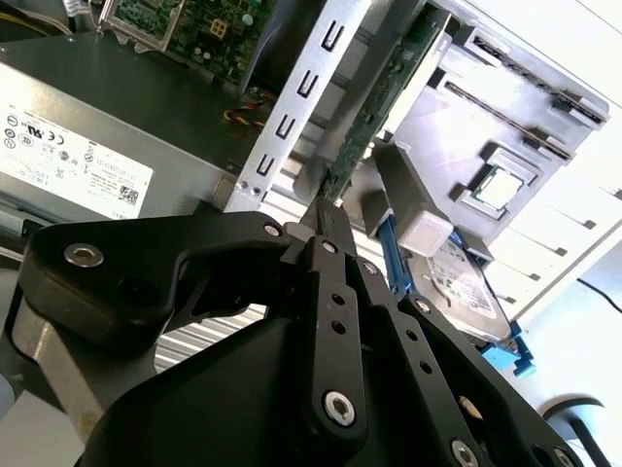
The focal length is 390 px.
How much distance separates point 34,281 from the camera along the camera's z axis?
66 millimetres

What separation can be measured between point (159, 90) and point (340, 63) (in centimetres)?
15.4

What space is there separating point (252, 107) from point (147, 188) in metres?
0.11

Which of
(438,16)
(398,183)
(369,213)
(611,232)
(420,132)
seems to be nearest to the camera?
(438,16)

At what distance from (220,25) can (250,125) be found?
0.09m

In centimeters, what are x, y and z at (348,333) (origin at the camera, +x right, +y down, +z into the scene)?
(0.8, 2.1, 8.1)

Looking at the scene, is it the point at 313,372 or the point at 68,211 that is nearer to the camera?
the point at 313,372

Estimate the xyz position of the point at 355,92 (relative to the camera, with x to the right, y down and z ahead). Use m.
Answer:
(0.039, -0.121, 0.333)

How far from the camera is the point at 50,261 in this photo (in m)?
0.07

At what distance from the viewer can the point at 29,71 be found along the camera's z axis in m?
0.19

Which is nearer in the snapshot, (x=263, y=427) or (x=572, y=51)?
(x=263, y=427)

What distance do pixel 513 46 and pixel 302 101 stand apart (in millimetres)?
234

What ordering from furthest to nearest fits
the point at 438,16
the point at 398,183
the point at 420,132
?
the point at 420,132 → the point at 398,183 → the point at 438,16

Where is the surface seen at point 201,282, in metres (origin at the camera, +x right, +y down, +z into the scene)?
(-0.027, 0.013, 0.097)

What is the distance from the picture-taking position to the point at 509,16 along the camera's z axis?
11.93 inches

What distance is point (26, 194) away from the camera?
0.721 ft

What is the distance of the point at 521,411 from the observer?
0.09 metres

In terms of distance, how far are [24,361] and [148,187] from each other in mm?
155

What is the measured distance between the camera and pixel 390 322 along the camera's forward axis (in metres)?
0.09

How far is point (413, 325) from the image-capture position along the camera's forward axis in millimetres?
98

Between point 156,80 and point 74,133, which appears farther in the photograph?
point 156,80

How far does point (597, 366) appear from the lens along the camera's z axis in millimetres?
1721

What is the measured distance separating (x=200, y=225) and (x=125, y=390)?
45 mm
